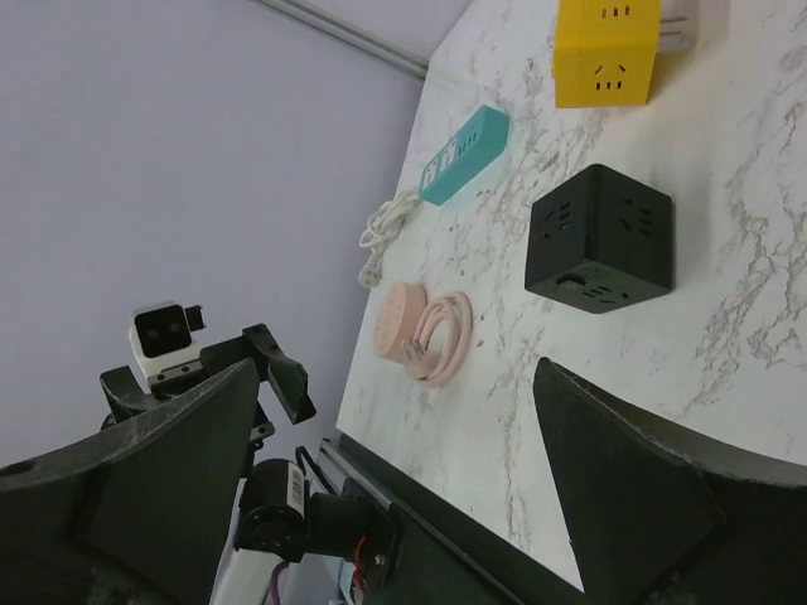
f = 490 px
Operator: If I tell a helper to swap the black plug cube at (600, 252) with the socket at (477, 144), in which direction would they carry the black plug cube at (600, 252) across the image, left or right?
Robot: left
Operator: Taking horizontal pixel position as a number rising toward the right, does the socket score lower than the black plug cube at (600, 252)?
Robot: yes
Operator: If fog creeps into the image from the top edge, which of the black plug cube at (600, 252) or the socket is swallowed first?
Robot: the socket
Operator: If a cord tied at the lens exactly reached the socket, would it be too short for the black plug cube at (600, 252)?
Robot: no
